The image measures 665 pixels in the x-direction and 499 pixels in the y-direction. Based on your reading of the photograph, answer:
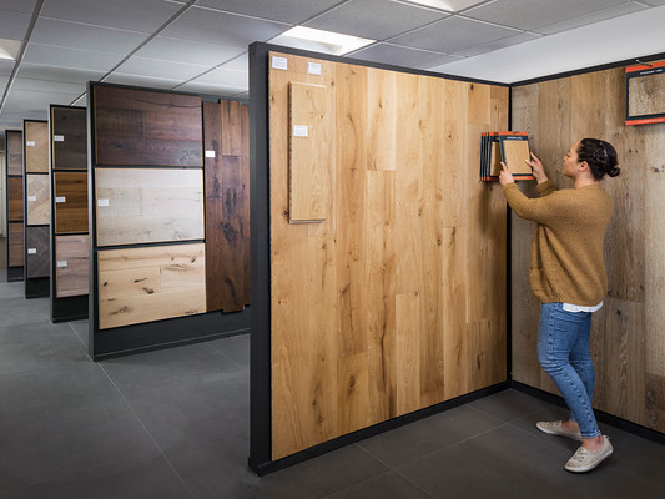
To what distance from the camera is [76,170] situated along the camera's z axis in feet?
18.0

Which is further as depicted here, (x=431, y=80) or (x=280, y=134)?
(x=431, y=80)

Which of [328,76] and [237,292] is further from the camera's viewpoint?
[237,292]

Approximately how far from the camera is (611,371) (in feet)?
9.67

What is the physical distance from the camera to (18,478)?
2.49 m

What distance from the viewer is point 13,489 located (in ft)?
7.85

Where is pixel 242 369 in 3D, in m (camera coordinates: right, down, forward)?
(-0.69, 0.92, 4.05)

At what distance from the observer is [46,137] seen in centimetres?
667

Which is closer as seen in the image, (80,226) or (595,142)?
(595,142)

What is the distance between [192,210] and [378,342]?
96.8 inches

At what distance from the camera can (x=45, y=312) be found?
236 inches

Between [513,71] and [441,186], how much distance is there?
45.4 inches

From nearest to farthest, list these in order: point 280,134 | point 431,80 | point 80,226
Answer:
point 280,134
point 431,80
point 80,226

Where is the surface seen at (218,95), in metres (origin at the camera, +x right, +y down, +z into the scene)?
(-1.21, -1.64, 5.63)

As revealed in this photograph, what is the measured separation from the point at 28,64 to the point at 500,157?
3.71m

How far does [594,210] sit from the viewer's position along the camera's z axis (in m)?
2.49

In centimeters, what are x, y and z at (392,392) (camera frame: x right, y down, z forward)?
(34, 80, 295)

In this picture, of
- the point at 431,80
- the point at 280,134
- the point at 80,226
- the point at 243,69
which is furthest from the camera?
the point at 80,226

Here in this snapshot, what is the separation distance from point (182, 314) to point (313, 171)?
2612mm

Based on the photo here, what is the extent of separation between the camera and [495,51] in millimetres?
3719

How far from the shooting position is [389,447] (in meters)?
2.77

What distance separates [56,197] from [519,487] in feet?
16.2

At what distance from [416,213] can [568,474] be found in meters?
1.51
